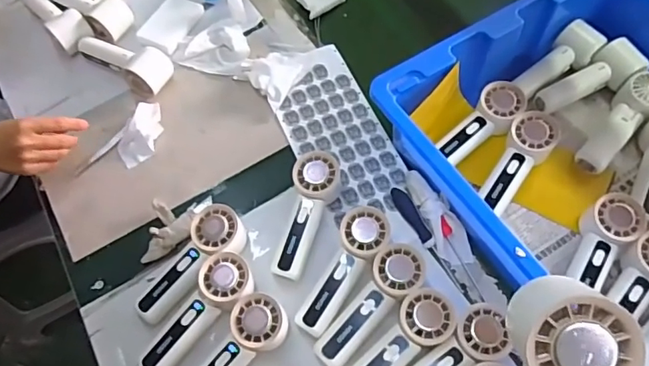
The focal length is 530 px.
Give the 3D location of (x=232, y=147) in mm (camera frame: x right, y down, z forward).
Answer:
(-130, -50, 744)

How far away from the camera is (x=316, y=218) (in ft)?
2.138

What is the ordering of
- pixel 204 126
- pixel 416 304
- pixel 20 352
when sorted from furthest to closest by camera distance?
pixel 20 352 → pixel 204 126 → pixel 416 304

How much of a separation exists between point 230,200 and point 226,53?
26.3cm

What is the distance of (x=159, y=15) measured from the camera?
2.796 feet

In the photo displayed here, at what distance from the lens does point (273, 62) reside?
79.5cm

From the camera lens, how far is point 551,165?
0.703 meters

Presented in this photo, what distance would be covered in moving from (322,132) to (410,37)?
0.723 feet

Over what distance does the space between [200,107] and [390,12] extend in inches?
13.60

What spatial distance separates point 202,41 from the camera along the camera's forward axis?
0.841 metres

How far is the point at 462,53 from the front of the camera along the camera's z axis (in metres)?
0.703

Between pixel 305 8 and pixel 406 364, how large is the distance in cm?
58.1

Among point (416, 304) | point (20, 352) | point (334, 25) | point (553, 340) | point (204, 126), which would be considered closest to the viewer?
point (553, 340)

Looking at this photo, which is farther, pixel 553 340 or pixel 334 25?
pixel 334 25

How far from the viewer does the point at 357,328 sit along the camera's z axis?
58.1cm

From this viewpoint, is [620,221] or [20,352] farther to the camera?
[20,352]

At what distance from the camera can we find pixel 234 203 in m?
0.695

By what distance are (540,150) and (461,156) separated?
96 millimetres

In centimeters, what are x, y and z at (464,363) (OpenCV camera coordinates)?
(14.5, 18.6, 55.3)

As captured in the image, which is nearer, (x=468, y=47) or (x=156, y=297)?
(x=156, y=297)

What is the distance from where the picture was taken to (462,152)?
697mm

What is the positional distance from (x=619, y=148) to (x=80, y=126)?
71.4 centimetres

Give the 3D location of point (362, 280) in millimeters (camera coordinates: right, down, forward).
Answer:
(44, 112, 616)
